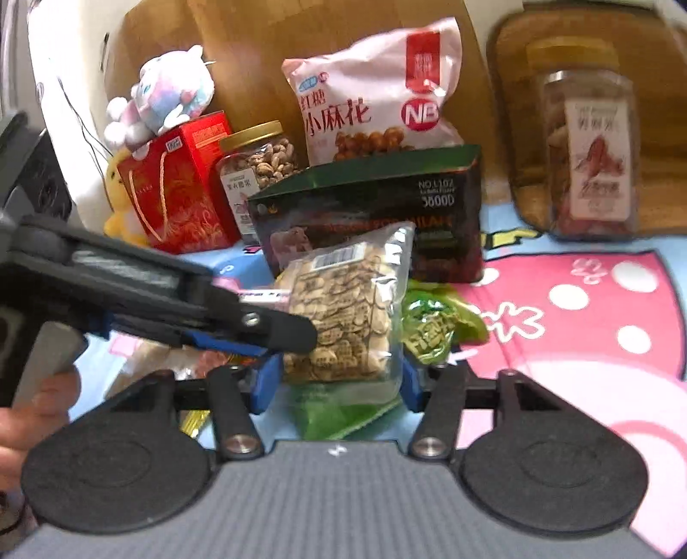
nearer the camera? the red gift box at [180, 181] or the crumpled green wrapper at [430, 327] Answer: the crumpled green wrapper
I want the one farther from the camera, the flat green packet at [344, 413] or the pink snack bag at [374, 95]. Answer: the pink snack bag
Which has the lower depth value, point [422, 392] or the plush toy at [168, 95]? Answer: point [422, 392]
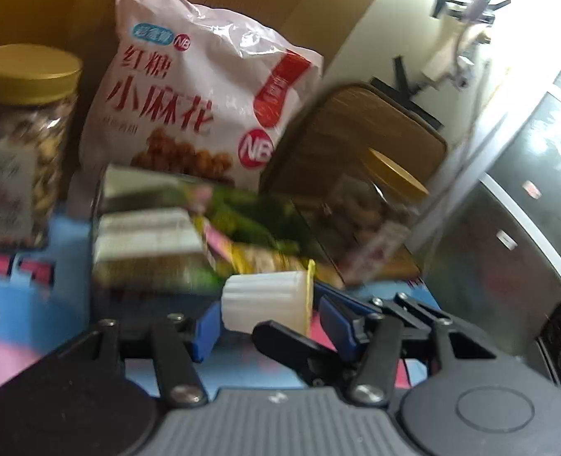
nearer the camera? the small jelly cup at [269, 304] or point [403, 176] Answer: the small jelly cup at [269, 304]
I want the one farther from the camera, the tray at [137, 235] or point [74, 132]. Answer: point [74, 132]
Which has the lower depth value, point [221, 37] or point [283, 115]? Answer: point [221, 37]
